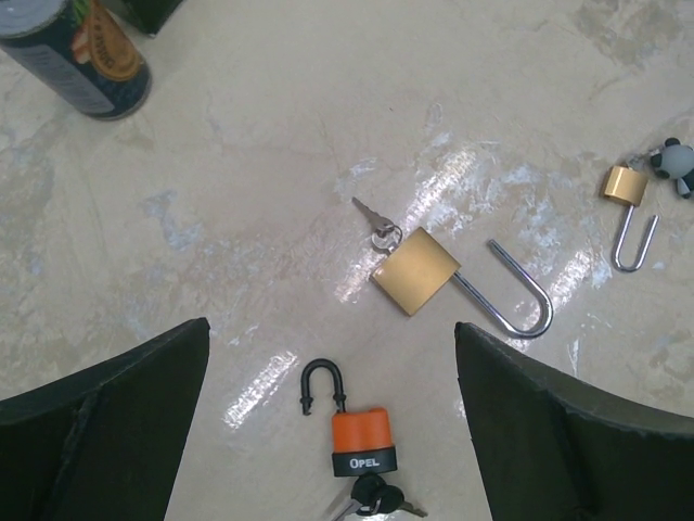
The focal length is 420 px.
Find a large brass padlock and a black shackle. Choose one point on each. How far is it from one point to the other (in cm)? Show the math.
Large brass padlock: at (420, 266), depth ~ 32.3 cm
Black shackle: at (319, 363), depth ~ 32.4 cm
Difference in the image plane ~ 10.7 cm
Depth difference = 32.4 - 32.3 = 0.1 cm
Total distance = sqrt(difference in the image plane**2 + depth difference**2) = sqrt(10.7**2 + 0.1**2) = 10.7 cm
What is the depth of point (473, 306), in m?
0.334
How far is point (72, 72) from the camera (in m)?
0.300
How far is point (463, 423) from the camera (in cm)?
31.9
